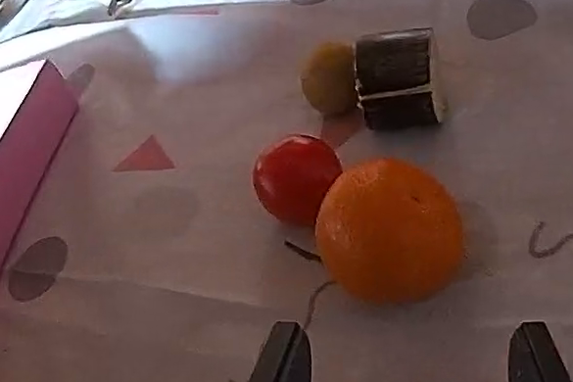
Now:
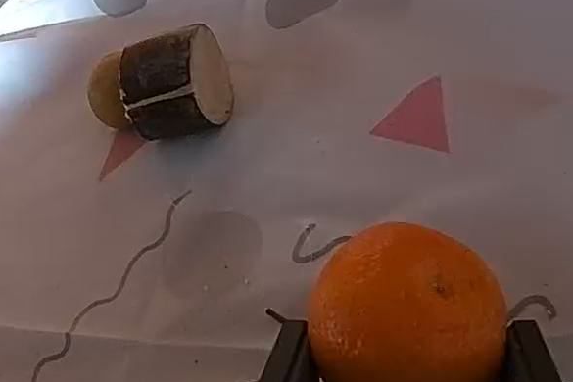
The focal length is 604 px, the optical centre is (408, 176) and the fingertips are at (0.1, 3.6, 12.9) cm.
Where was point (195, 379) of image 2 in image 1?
[446, 355]
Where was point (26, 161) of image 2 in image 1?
[221, 135]
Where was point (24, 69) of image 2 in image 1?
[206, 44]
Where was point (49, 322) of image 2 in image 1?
[275, 295]
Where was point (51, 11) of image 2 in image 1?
out of view
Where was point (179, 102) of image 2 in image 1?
[415, 99]
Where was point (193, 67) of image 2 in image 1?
[431, 67]
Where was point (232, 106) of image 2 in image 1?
[447, 105]
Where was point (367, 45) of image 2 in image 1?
[570, 64]
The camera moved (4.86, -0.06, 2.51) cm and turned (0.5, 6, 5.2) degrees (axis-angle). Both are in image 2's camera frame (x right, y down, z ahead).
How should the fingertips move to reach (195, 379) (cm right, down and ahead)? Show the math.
In image 1: (446, 355)
Lens distortion: too large to triangulate
Depth by eye ≈ 13.1 cm
Right of the camera ≈ -5.0 cm
Down from the camera ≈ 4.8 cm
From the fingertips = (right, down, depth) - fingertips = (-5.0, 4.8, 13.1) - (0.1, 3.6, 12.9) = (-5.1, 1.2, 0.2) cm
Would the fingertips close on that exact spot? no
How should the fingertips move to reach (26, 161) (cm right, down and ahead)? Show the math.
In image 1: (221, 135)
Lens distortion: too large to triangulate
Depth by eye ≈ 20.0 cm
Right of the camera ≈ -14.8 cm
Down from the camera ≈ -0.6 cm
From the fingertips = (right, down, depth) - fingertips = (-14.8, -0.6, 20.0) - (0.1, 3.6, 12.9) = (-14.9, -4.2, 7.1) cm
Would the fingertips close on that exact spot? no
